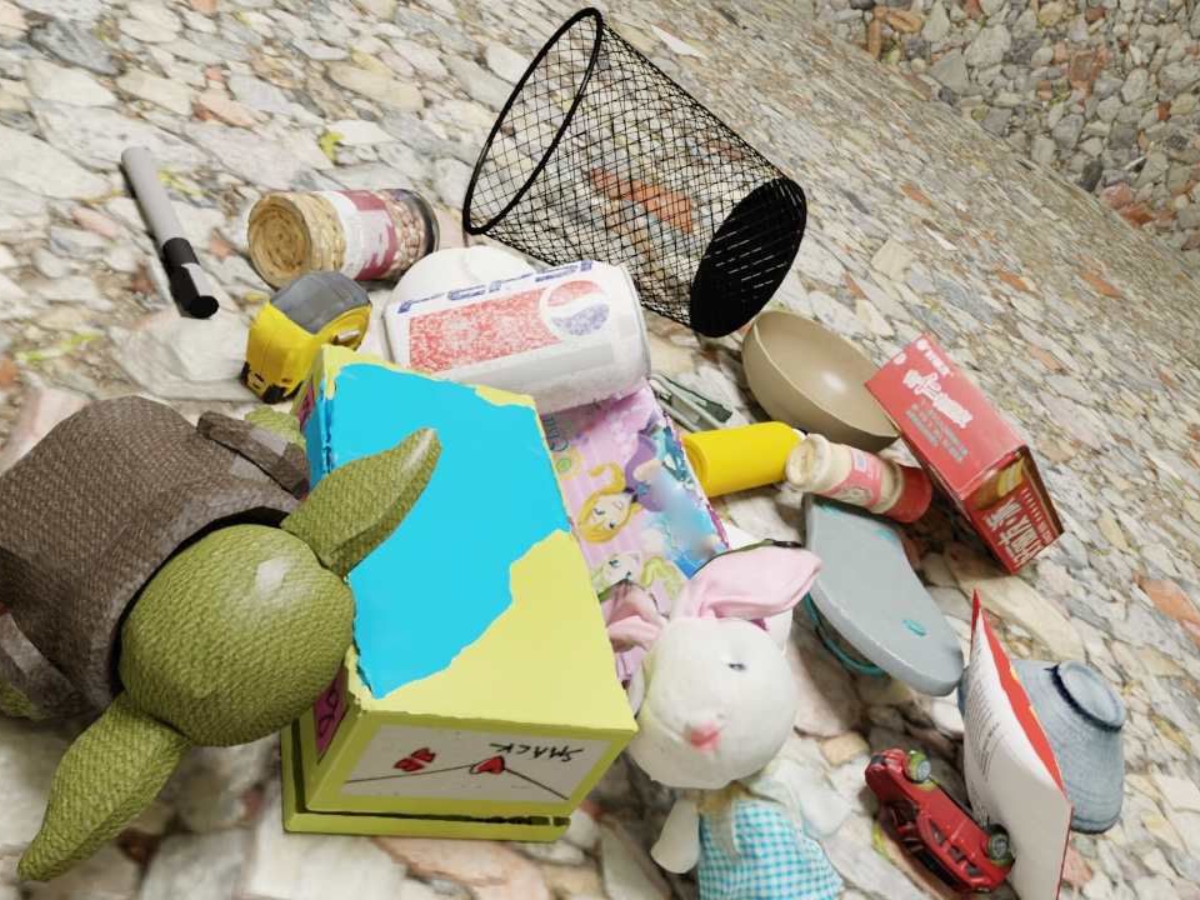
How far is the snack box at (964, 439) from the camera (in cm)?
86.6
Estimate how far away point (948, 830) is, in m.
0.594
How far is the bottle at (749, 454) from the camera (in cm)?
79.1
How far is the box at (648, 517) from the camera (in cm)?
63.5
